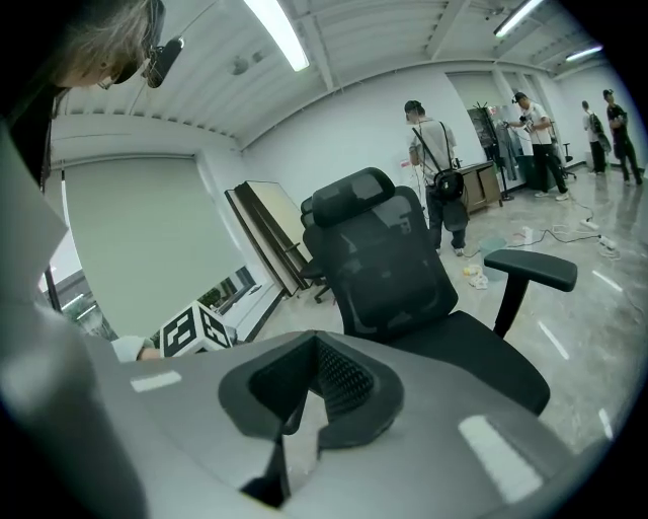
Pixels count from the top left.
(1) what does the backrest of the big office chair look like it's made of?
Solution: black mesh
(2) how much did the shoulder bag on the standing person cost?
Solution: can't tell from a photo
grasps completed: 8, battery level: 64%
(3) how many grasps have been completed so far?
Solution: 8 grasps have been completed so far.
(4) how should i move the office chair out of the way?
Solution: roll it slowly by its backrest and steer clear of the cables on the floor.
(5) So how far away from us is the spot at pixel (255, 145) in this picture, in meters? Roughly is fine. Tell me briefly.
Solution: The camera is 2.5 m from the spot at pixel (255, 145).
